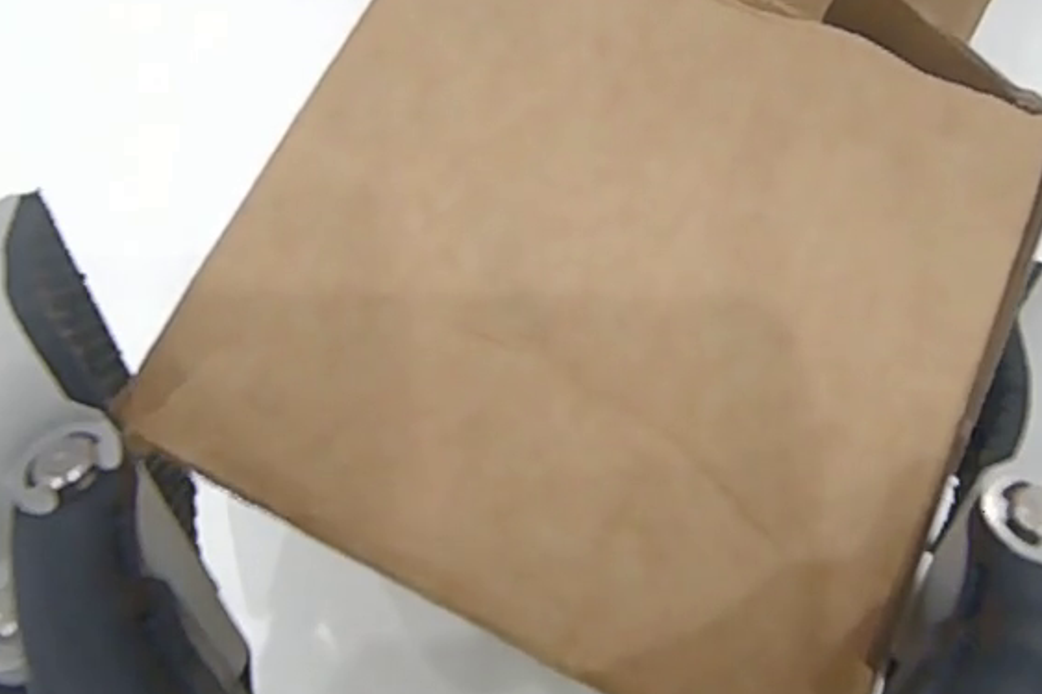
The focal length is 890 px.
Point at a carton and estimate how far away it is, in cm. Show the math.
Position in the image: (613, 326)
Endpoints: (295, 120), (949, 460)
Apparent span = sqrt((949 - 295)**2 + (460 - 120)**2) = 737 px
Real span ~ 8.0 cm
Distance = focal length * real span / apparent span = 890 * 8.0 / 737 = 9.7 cm
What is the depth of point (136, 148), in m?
0.184
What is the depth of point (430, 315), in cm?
9.3
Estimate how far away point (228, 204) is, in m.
0.181
